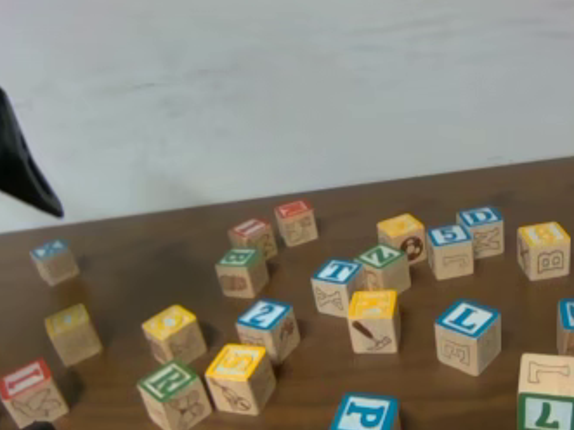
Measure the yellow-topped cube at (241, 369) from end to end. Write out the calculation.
True size: about 4.1 cm
Opposite edges: (241, 345), (241, 413)
Apparent size = 413 - 345 = 68 px
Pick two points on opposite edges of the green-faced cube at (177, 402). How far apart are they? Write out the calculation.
True size: about 4.1 cm
Opposite edges: (156, 370), (193, 426)
Apparent size = sqrt((193 - 156)^2 + (426 - 370)^2) = 67 px
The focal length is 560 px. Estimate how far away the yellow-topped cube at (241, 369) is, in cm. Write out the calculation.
Depth = focal length * true size / apparent size = 560 * 4.1 / 68 = 33.8 cm
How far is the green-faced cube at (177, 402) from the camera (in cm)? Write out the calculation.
Depth = focal length * true size / apparent size = 560 * 4.1 / 67 = 34.3 cm
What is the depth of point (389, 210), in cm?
55.7
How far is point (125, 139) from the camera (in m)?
0.604
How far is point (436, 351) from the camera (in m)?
0.369
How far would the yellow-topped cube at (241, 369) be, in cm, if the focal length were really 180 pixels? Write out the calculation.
Depth = focal length * true size / apparent size = 180 * 4.1 / 68 = 10.9 cm
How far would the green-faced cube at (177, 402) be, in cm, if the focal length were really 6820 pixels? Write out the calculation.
Depth = focal length * true size / apparent size = 6820 * 4.1 / 67 = 417.3 cm
